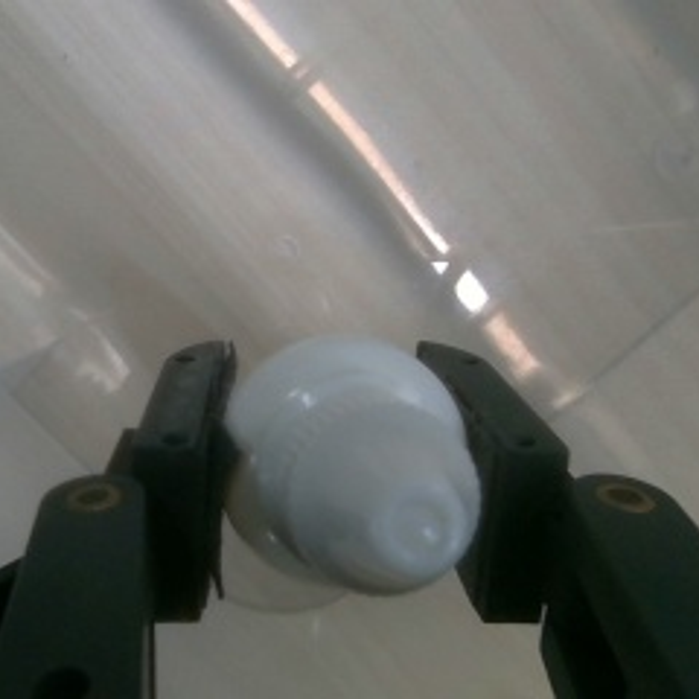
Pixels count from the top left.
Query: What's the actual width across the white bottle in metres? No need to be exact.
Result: 0.03 metres
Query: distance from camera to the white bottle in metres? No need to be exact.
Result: 0.07 metres
